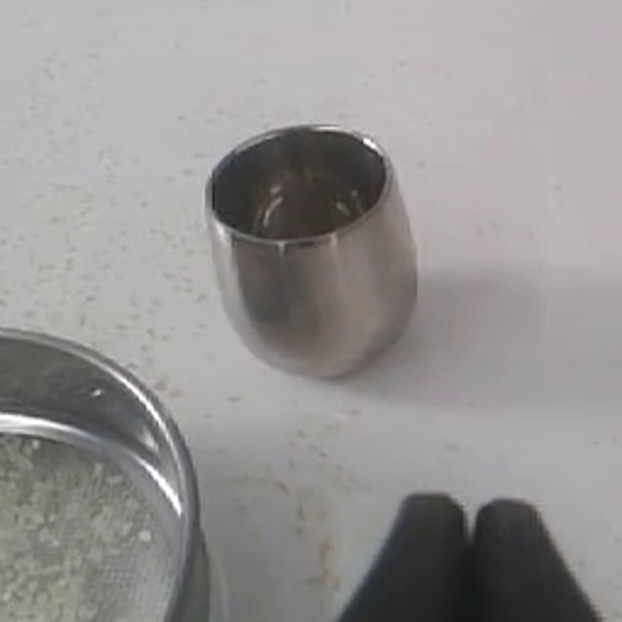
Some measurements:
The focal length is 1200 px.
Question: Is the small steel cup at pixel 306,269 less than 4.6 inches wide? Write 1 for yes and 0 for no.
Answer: 1

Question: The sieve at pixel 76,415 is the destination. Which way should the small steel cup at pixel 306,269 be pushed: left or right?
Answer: left

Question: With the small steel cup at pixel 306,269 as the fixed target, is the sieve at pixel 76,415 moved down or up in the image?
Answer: up

